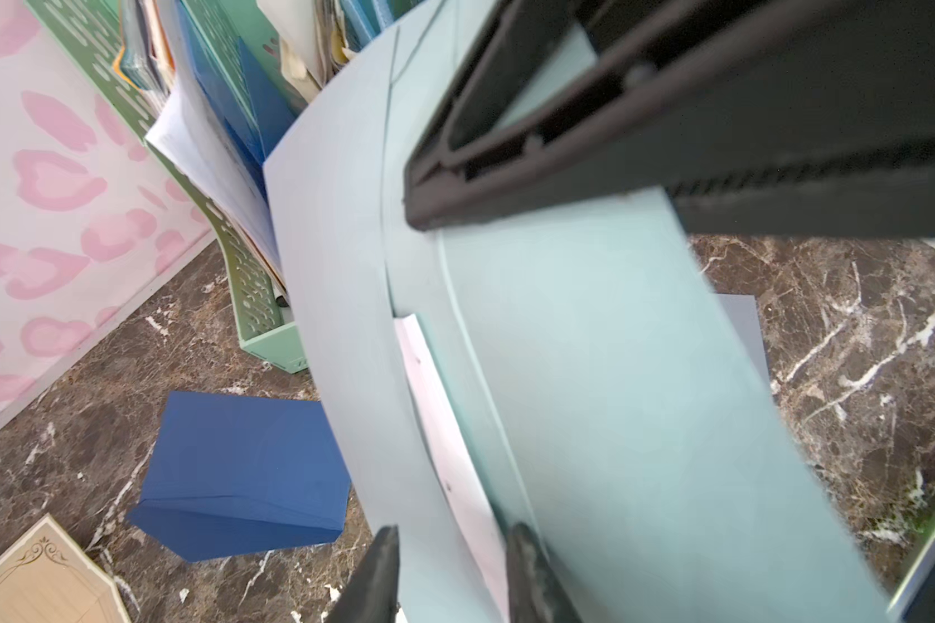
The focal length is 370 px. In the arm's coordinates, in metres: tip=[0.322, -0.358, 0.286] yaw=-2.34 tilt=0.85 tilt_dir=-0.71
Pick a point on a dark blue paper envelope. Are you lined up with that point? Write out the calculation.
Dark blue paper envelope: at (247, 479)
Where the gripper would land, going straight down: (473, 507)
Gap right in the image ≈ -0.227 m
Gap up in the image ≈ 0.024 m
Image right, in the arm's axes = (cos(yaw), sin(yaw)) = (cos(-2.34), sin(-2.34)) = (-0.696, -0.718)
Image up, in the arm's axes = (-sin(yaw), cos(yaw)) = (0.718, -0.696)
Move = gap right × image right + gap up × image up = -0.227 × (-0.696, -0.718) + 0.024 × (0.718, -0.696) = (0.175, 0.146) m
Goal = tip + move = (0.322, -0.358) + (0.175, 0.146) = (0.497, -0.212) m
Length of the move = √(0.175² + 0.146²) = 0.228 m
Lined up (within 0.02 m)? 0.228 ≥ 0.02, so no
